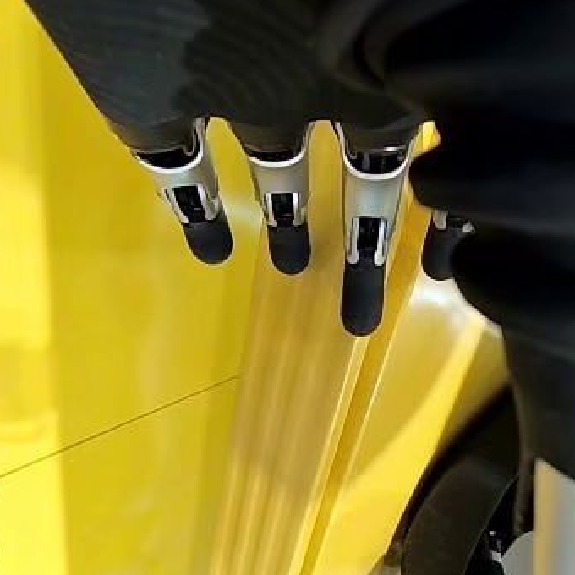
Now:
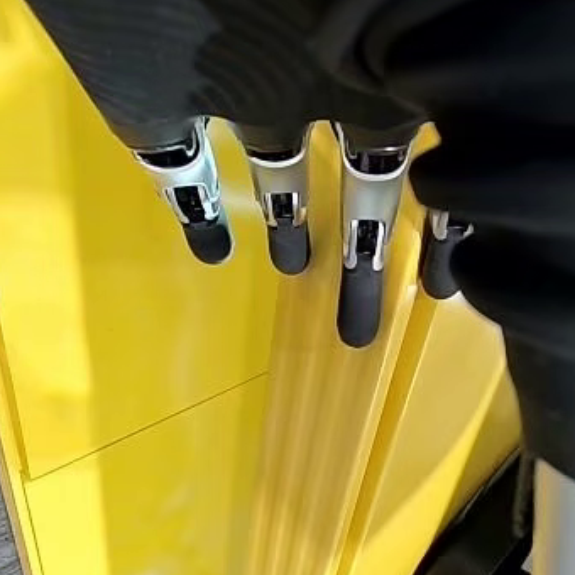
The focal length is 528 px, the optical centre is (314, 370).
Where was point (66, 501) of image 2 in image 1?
[26, 503]
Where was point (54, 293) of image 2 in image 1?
[21, 289]
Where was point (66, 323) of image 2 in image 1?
[33, 320]
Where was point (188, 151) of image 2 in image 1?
on the gripper
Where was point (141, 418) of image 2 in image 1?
[106, 420]
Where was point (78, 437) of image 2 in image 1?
[40, 437]
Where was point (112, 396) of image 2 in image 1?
[77, 396]
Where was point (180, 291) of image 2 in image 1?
[150, 292]
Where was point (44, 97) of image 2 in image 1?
[19, 90]
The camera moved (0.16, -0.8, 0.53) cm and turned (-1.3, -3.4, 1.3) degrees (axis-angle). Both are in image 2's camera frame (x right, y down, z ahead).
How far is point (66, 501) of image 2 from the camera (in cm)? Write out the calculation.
In image 1: (26, 503)
Lens distortion: small
With the camera's turn undone = (26, 503) rotated by (1.3, 3.4, -1.3) degrees = (70, 493)
Parallax in y = 493 - 501 = -8 px, too small to triangulate
Depth ~ 58.6 cm
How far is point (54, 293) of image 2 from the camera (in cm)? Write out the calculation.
In image 1: (21, 289)
Lens distortion: small
With the camera's turn undone = (21, 289) rotated by (1.3, 3.4, -1.3) degrees = (58, 285)
Parallax in y = 285 - 293 = -8 px, too small to triangulate
Depth ~ 47.3 cm
